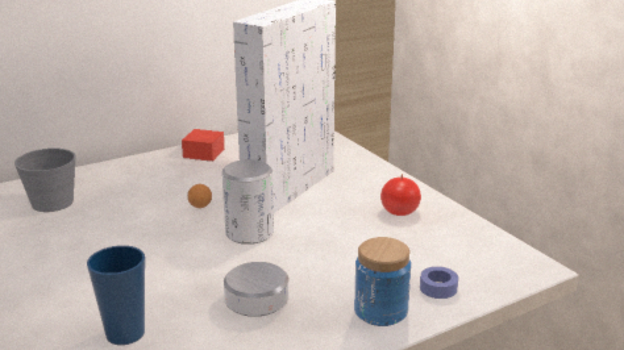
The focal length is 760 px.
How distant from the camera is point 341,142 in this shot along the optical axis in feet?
4.929

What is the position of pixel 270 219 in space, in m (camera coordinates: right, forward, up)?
(-0.062, 1.144, -0.066)

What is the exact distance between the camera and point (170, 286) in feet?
3.420

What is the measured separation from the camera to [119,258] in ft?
3.067

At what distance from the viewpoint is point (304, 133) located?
125.7cm

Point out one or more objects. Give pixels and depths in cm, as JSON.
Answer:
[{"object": "can", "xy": [248, 201], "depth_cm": 110.9}, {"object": "block", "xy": [203, 145], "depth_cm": 141.0}, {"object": "jar", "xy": [382, 280], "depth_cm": 92.0}]

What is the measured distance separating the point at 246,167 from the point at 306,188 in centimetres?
19.8

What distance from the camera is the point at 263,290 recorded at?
0.969m

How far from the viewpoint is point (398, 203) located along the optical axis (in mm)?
1189

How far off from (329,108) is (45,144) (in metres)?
0.509

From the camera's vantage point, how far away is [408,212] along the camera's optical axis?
1202 millimetres

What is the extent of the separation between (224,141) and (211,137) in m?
0.081

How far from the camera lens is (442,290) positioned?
100.3 cm

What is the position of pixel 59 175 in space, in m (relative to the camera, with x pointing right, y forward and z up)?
(-0.394, 1.212, -0.001)

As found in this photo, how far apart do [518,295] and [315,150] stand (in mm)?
445
